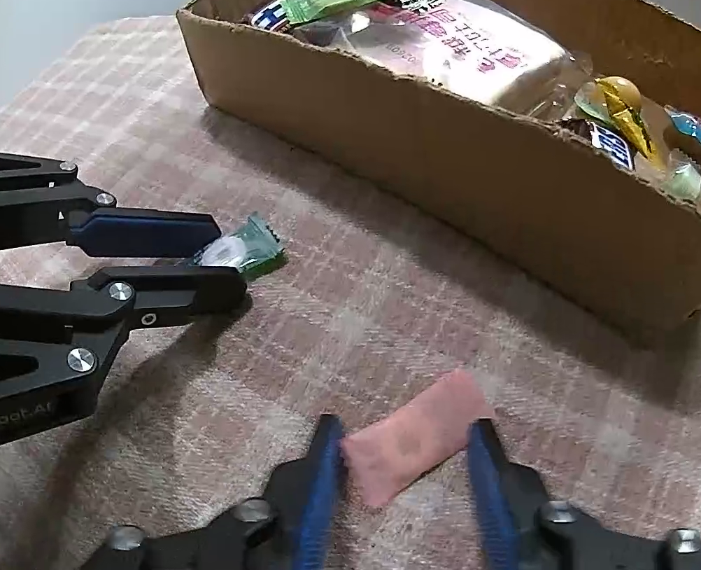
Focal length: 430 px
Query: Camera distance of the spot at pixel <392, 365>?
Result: about 5.3 inches
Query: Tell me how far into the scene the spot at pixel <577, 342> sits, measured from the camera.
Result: about 5.1 inches
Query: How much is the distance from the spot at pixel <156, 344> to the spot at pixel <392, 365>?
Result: about 3.4 inches
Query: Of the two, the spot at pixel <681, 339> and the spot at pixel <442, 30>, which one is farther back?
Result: the spot at pixel <442, 30>
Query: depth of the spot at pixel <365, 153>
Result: about 6.2 inches
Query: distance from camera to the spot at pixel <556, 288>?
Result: about 5.5 inches
